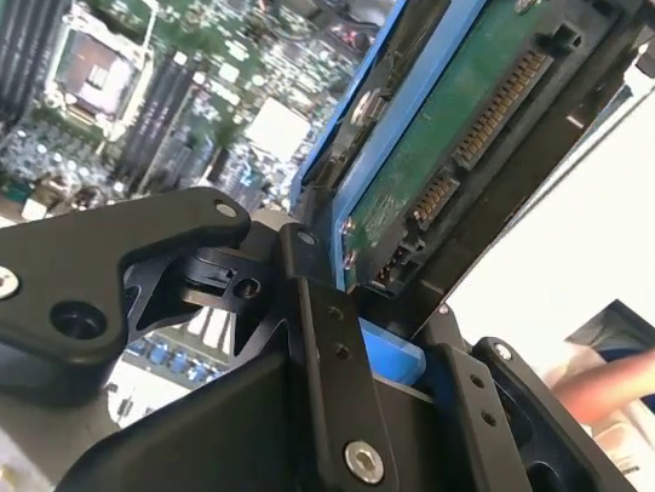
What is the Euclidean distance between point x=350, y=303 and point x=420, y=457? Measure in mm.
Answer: My estimate is 30mm.
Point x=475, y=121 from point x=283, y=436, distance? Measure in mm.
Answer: roughly 69mm
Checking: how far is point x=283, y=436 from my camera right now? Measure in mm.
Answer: About 69mm.
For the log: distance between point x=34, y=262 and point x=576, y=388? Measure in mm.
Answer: roughly 985mm
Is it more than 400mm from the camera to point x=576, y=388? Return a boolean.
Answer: true
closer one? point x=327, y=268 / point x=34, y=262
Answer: Point x=34, y=262 is closer.
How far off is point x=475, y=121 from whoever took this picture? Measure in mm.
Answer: Estimated at 95mm.
